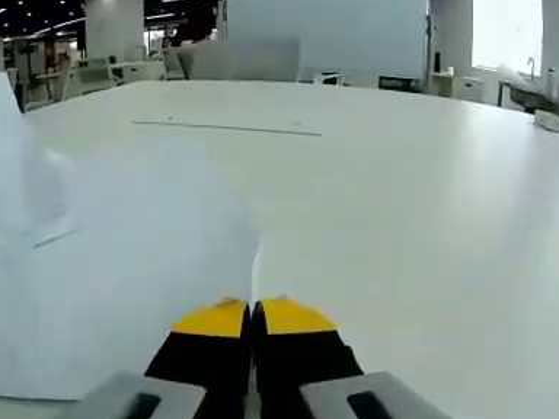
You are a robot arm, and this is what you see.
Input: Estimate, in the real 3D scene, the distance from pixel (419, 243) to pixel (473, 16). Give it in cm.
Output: ~479.0cm
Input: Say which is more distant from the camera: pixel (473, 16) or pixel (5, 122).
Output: It would be pixel (473, 16).
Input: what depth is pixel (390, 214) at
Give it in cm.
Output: The depth is 21.7cm.
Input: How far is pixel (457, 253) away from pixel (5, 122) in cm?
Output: ~38.4cm
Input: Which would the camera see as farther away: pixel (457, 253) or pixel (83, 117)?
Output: Pixel (83, 117) lies farther out.
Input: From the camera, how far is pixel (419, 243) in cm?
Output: The camera is 18.5cm from pixel (419, 243).
